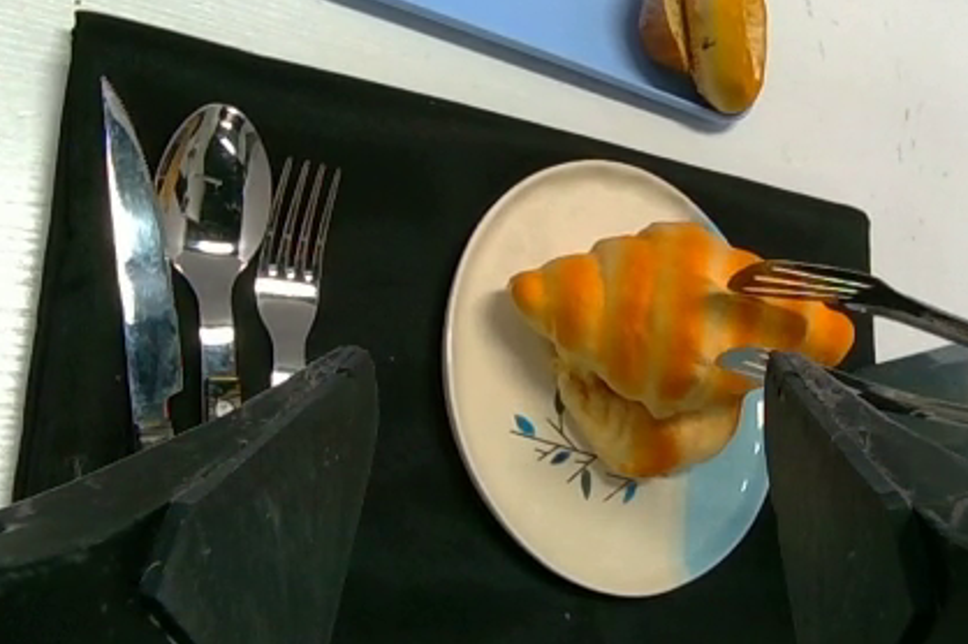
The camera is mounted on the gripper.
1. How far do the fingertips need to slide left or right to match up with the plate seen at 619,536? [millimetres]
Should be 14 mm right.
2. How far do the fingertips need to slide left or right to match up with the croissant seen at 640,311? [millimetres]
Should be 21 mm right.
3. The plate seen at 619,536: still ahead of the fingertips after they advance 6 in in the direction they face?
nope
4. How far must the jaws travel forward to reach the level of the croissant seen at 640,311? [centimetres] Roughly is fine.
Close to 14 cm.
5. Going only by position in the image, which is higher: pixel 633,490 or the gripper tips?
In the image, the gripper tips appear higher than pixel 633,490.
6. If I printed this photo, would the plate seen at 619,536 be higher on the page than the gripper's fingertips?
Nope.
